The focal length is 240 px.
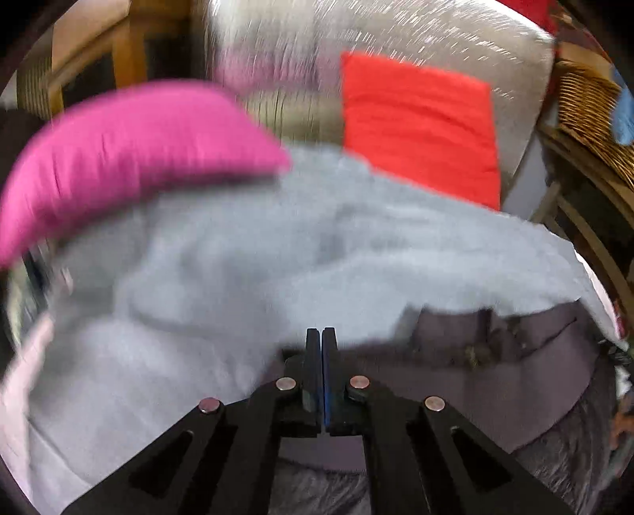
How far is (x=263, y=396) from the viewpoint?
6.9 centimetres

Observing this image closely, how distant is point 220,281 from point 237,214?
0.077 metres

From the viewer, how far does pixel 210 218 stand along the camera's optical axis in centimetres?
24.7

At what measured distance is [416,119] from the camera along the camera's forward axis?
1.331ft

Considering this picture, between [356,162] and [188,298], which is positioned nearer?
[188,298]

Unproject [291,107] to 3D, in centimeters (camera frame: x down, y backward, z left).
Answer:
(-45.6, -56.0, 7.0)

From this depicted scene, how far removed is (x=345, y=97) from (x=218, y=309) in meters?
0.494

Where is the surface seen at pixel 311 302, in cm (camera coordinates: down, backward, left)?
(2.7, -21.3, 0.4)

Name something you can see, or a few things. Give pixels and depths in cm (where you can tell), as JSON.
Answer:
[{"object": "magenta pillow", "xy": [131, 158], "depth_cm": 16.8}, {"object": "wicker basket", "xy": [590, 111]}, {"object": "pale grey blanket", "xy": [277, 253], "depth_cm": 24.6}, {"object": "red cushion", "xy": [419, 126], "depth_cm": 40.5}]

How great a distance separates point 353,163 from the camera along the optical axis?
0.332m

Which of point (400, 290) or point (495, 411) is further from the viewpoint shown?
point (400, 290)

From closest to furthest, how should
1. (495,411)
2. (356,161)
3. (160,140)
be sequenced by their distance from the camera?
(495,411)
(160,140)
(356,161)

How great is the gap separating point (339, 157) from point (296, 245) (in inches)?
6.86

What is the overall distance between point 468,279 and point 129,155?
0.374m

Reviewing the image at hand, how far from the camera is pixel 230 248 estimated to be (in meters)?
0.247

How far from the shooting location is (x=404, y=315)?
20.8 cm

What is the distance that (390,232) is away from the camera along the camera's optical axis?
273mm

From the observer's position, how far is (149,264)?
0.773ft
